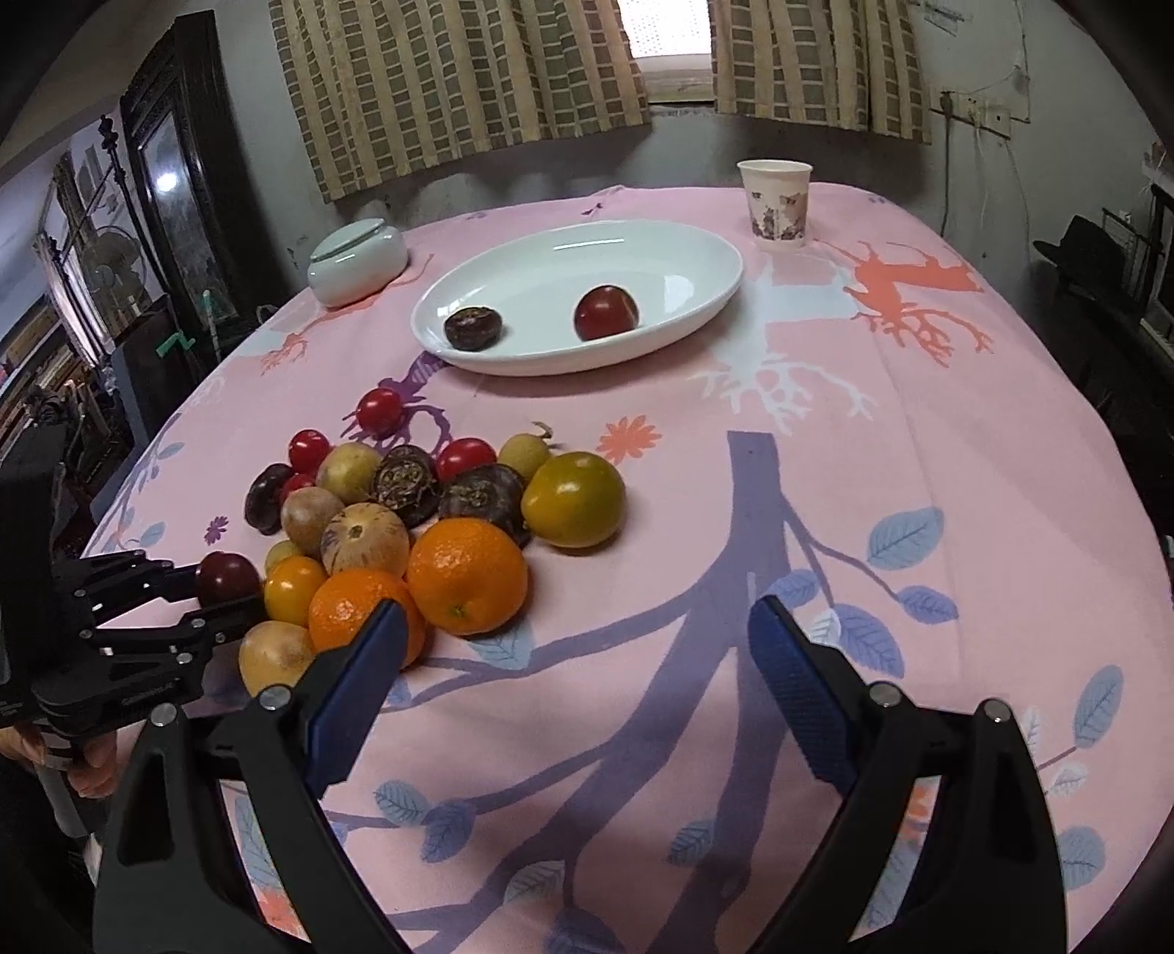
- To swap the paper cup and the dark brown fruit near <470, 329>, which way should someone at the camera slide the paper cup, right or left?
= left
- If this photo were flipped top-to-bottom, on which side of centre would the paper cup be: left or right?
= right
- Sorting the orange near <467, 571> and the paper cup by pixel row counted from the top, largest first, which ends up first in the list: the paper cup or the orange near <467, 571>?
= the orange
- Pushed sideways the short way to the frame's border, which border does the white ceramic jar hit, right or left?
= left
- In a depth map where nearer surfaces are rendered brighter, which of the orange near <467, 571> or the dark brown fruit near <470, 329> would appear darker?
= the dark brown fruit
